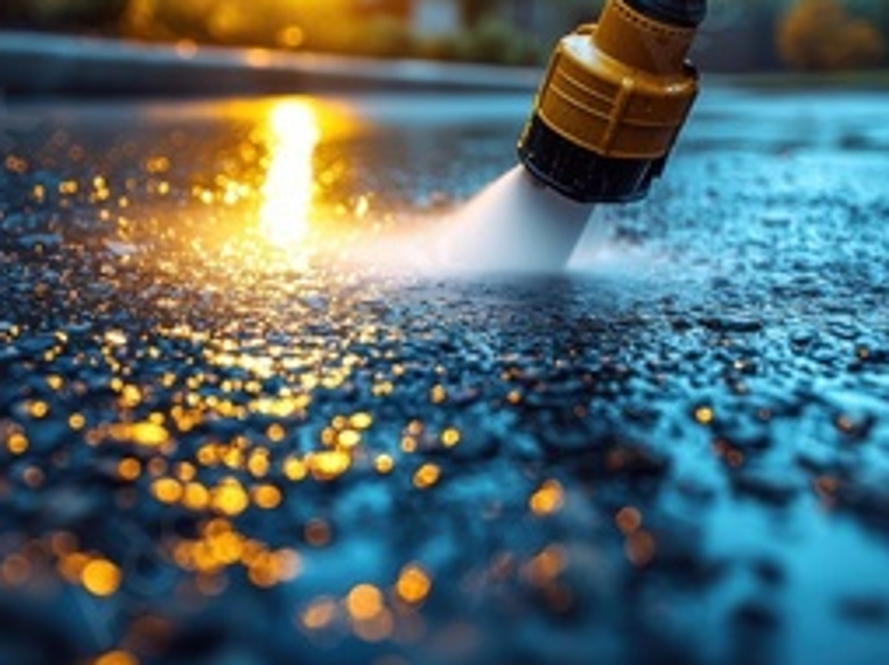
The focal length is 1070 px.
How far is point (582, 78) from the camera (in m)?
0.38
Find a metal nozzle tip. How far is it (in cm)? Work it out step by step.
Location: (582, 166)
Edges: (519, 145), (649, 190)
Size in the image = √((649 − 519)² + (190 − 145)²) = 138 px
Physical size ≈ 5.0 cm
Distance from the camera = focal length × physical size ÷ size in the image = 1070 × 5.0 ÷ 138 = 38.8 cm
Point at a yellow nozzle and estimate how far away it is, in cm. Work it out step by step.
Location: (610, 106)
Edges: (565, 194), (656, 22)
Size in the image = √((656 − 565)² + (194 − 22)²) = 195 px
Physical size ≈ 6.9 cm
Distance from the camera = focal length × physical size ÷ size in the image = 1070 × 6.9 ÷ 195 = 37.9 cm
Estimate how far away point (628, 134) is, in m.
0.38
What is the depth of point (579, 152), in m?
0.39
